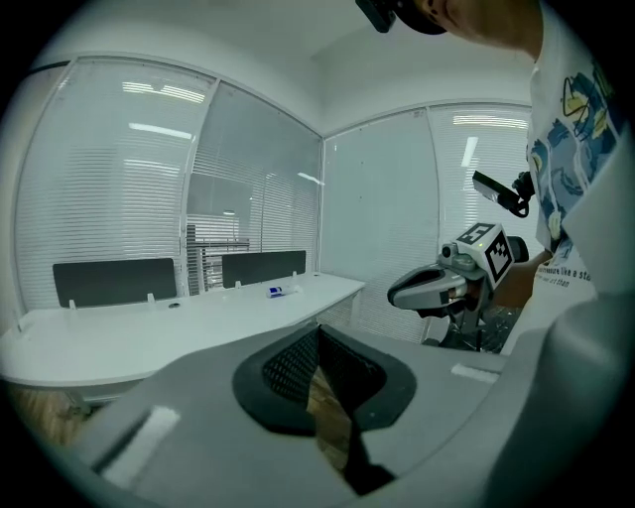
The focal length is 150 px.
> Pick the farther one: the surface at (402,323) or the surface at (369,308).
surface at (369,308)
> The surface at (399,311) and the surface at (280,307): which one is nearer to the camera?
surface at (280,307)
> How far from the surface at (379,228) is the surface at (402,323) (cm)? Just the number.
83.0
> Verify: the surface at (328,259) has smaller depth from the camera than the surface at (379,228).
no
> How far away from the viewer does the surface at (438,175) sit (cm)? Just the number.
84.8
> What's the 3D distance the surface at (280,307) to the surface at (438,175) (cm)? Just the number.
138.7
> How distant is the surface at (399,311) from the surface at (369,308) (cm)? Just the number.
26.6
